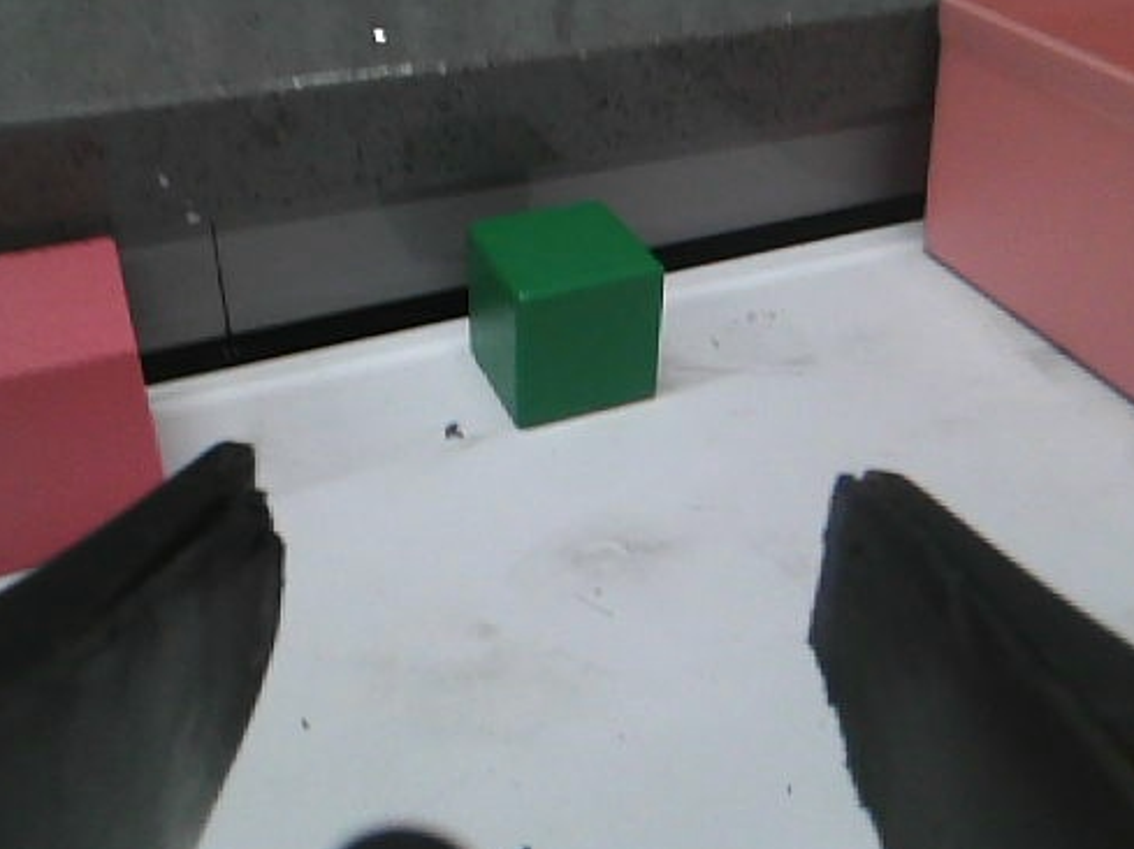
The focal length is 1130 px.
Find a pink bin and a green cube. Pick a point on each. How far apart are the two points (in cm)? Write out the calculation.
Pink bin: pixel (1118, 189), depth ≈ 35.2 cm
Green cube: pixel (562, 281), depth ≈ 33.8 cm
Offset in the image plane ≈ 17.4 cm
Depth offset = 35.2 − 33.8 = 1.4 cm
Straight-line distance = √(offset in the image plane² + depth offset²) = √(17.4² + 1.4²) = 17.5 cm
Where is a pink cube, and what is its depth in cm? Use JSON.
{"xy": [5, 395], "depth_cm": 27.6}
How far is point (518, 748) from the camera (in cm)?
25.7
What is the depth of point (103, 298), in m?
0.302
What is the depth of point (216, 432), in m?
0.351
